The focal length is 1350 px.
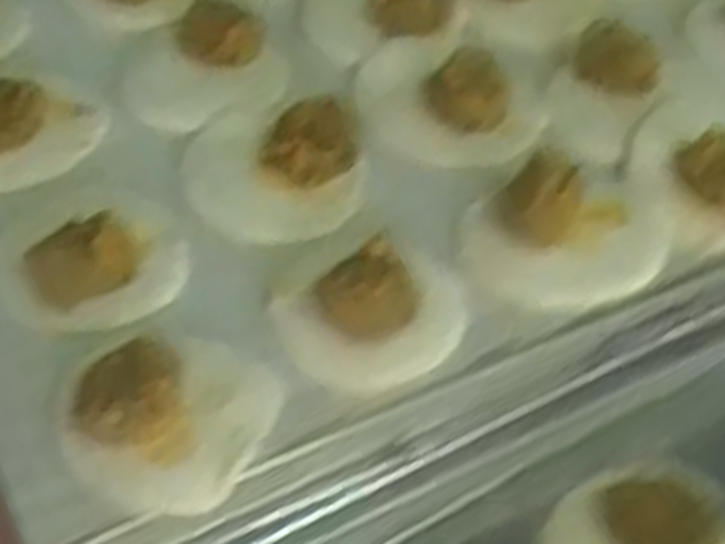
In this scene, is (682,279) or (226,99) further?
(226,99)

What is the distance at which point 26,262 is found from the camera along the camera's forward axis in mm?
597

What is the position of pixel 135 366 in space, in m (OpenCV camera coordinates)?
(-0.088, 0.037, 0.530)

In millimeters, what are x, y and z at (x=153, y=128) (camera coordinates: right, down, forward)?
(-104, -72, 670)

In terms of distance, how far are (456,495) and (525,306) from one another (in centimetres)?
8.7

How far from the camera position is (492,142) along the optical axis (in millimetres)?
656

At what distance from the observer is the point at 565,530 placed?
0.57 meters

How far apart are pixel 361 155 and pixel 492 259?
0.287 feet

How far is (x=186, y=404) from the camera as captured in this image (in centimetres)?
54.2

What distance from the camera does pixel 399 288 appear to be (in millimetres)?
569

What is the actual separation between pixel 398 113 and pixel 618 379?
0.17 m

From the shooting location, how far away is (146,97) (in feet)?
2.24

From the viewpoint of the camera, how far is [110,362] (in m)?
0.54

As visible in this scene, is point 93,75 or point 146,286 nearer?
point 146,286

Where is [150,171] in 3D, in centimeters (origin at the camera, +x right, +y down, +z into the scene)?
(-10.3, -4.9, 65.5)

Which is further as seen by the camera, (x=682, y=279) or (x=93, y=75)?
(x=93, y=75)

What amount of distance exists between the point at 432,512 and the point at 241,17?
0.896 feet

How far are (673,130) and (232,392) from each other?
0.860 ft

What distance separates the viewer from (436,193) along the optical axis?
25.57 inches

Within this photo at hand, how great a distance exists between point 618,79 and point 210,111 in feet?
0.67

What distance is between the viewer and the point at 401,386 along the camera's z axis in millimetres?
568
